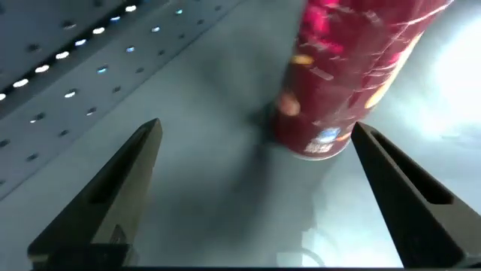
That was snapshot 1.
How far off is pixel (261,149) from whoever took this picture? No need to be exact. 8 in
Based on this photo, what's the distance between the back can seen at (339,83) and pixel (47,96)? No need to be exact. 7 in
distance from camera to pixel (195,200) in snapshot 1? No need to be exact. 7 in
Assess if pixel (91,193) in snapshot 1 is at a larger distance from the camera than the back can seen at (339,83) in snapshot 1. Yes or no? No
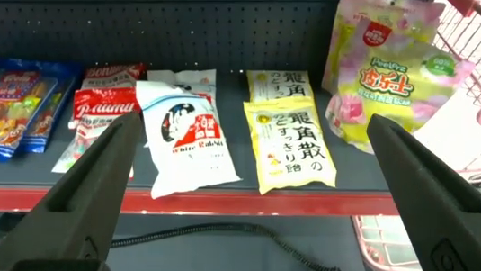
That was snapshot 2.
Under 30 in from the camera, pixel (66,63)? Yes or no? Yes
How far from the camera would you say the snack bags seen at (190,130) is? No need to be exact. 18 in
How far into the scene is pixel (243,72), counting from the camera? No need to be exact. 24 in
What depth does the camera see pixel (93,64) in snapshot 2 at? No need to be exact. 23 in
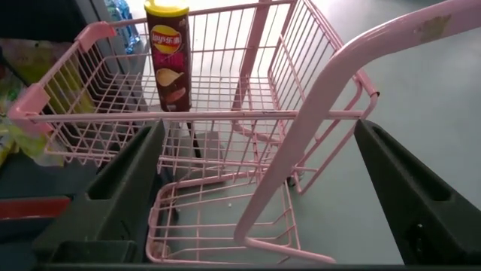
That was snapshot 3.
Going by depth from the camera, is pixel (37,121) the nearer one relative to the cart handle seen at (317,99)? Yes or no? No
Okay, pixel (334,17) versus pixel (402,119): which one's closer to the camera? Pixel (402,119)
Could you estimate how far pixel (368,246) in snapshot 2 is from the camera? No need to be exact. 29 in
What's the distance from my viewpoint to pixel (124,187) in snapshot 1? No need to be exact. 3 in
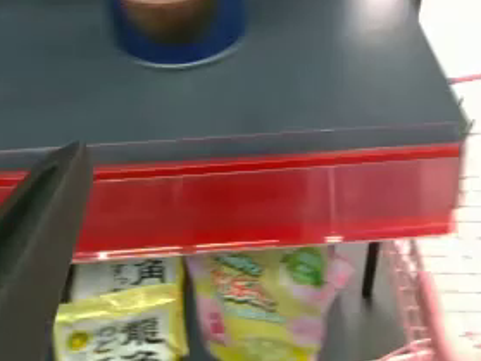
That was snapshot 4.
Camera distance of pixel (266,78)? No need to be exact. 9 in
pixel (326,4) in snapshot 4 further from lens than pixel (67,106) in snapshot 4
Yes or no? Yes
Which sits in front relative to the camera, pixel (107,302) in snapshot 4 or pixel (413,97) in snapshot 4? Pixel (413,97) in snapshot 4
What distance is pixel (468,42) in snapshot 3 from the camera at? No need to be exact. 67 in
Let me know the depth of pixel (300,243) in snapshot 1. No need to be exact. 6 in
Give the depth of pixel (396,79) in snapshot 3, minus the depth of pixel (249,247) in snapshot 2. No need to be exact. 30 in
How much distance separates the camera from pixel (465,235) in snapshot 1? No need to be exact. 3 in
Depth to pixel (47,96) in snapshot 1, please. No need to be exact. 6 in
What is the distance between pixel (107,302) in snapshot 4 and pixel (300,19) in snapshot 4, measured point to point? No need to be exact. 16 in
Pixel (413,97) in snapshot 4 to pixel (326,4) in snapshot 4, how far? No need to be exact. 3 in
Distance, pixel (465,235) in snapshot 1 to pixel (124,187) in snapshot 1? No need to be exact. 4 in
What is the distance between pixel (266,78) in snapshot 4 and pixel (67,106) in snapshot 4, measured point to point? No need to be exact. 3 in
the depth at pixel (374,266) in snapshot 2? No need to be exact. 28 in
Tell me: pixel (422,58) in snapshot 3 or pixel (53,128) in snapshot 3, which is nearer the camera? Pixel (53,128) in snapshot 3
